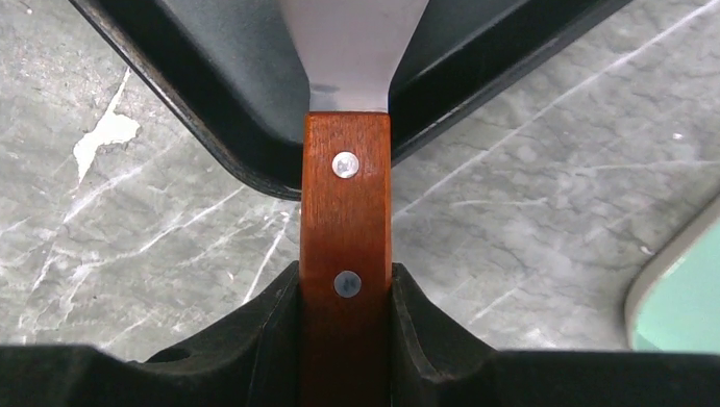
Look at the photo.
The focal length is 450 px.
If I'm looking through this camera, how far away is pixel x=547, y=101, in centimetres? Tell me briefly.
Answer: Looking through the camera, pixel x=547, y=101 is about 18.9 cm away.
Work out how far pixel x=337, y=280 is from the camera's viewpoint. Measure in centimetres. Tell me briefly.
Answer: In camera coordinates, pixel x=337, y=280 has a depth of 11.6 cm.
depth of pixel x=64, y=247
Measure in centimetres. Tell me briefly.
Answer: Relative to the camera, pixel x=64, y=247 sits at a depth of 18.7 cm.
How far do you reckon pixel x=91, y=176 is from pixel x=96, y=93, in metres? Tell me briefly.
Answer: As the crow flies, pixel x=91, y=176 to pixel x=96, y=93 is 0.033 m.
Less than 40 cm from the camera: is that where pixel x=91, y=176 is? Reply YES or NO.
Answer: YES
